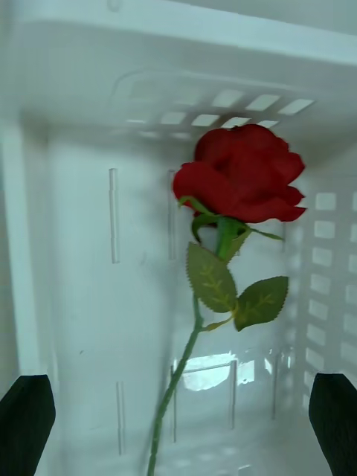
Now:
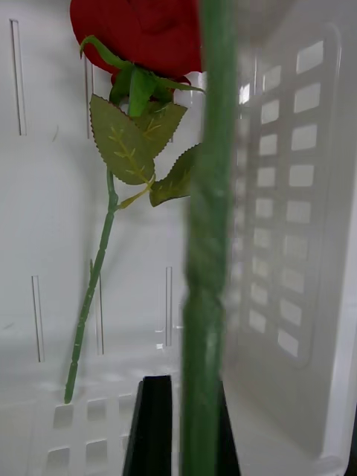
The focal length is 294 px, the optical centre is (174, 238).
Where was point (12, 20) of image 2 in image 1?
[112, 169]
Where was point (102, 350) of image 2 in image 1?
[174, 438]
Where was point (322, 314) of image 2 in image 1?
out of view
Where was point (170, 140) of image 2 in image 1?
[236, 254]
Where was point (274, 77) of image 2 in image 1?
[328, 204]
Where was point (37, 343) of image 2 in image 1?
[120, 439]
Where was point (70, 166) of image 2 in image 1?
[154, 284]
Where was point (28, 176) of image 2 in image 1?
[119, 296]
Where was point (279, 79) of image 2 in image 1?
[333, 207]
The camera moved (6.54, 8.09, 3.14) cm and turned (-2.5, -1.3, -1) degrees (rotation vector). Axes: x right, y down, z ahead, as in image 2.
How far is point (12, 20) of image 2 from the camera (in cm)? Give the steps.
In image 1: (112, 169)
Lens distortion: too large to triangulate
Depth by eye ≈ 19.1 cm
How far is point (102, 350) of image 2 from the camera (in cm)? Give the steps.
In image 1: (174, 438)
Lens distortion: small
Without the rotation = (174, 438) rotated by (2.5, 1.3, 1) degrees = (177, 420)
Shift in x = 177 - 102 = 75 px
Pixels from centre = 177 - 174 = 3 px
Depth = (focal length · move right - pixels from centre · move ahead) / shift = (294 · 6.54 - 3 · 3.14) / 75 = (1922.76 - 9.42) / 75 = 1913.34 / 75 = 25.5 cm
